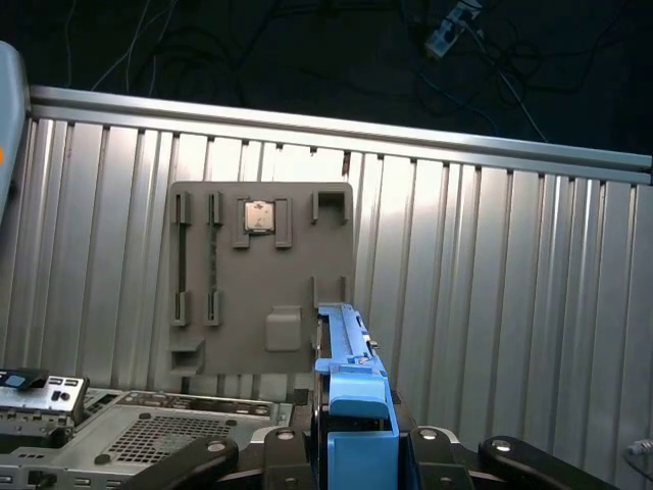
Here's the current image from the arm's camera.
Operator: To pick up the grey parts tray at pixel (261, 250), how wide is it across?
A) 20 cm B) 39 cm
Robot: A) 20 cm
Operator: How far does the grey parts tray at pixel (261, 250) lie from the point of view of this shot?
A) 46 cm B) 12 cm C) 24 cm
Robot: A) 46 cm
